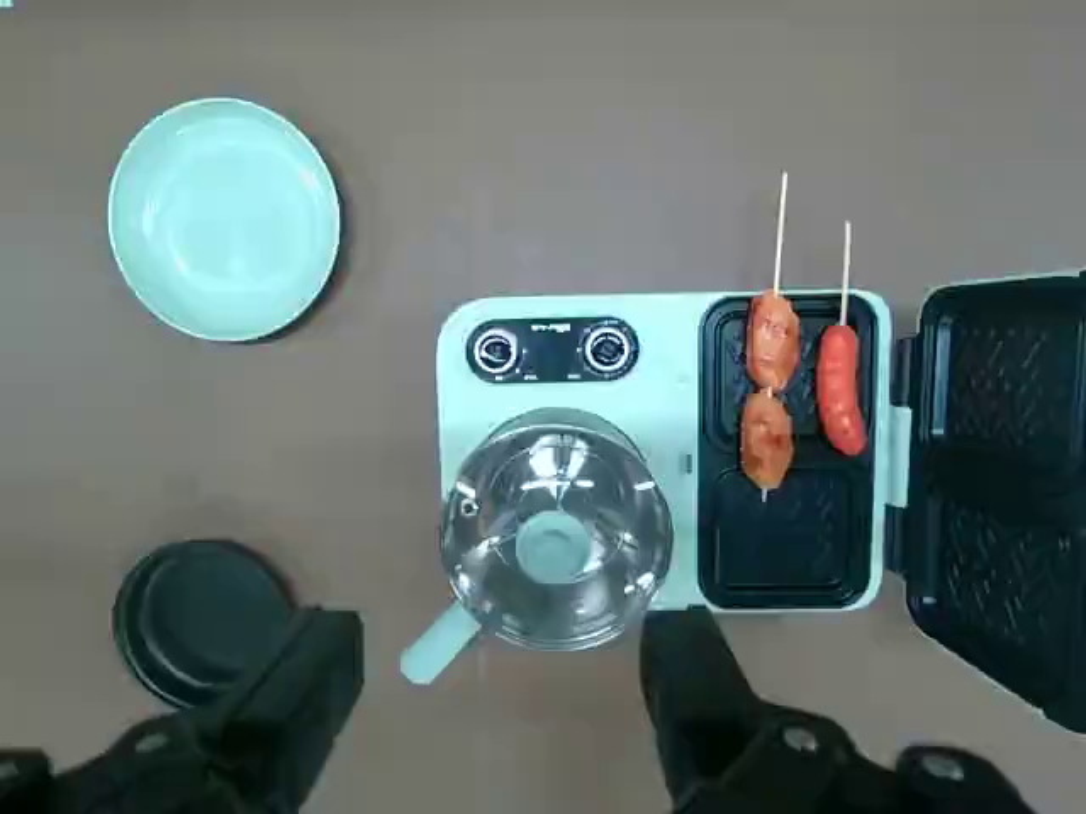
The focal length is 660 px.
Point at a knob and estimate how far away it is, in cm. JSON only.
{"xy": [496, 351], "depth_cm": 51.1}
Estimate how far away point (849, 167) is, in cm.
54.2
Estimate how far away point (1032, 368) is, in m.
0.385
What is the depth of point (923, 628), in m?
0.479
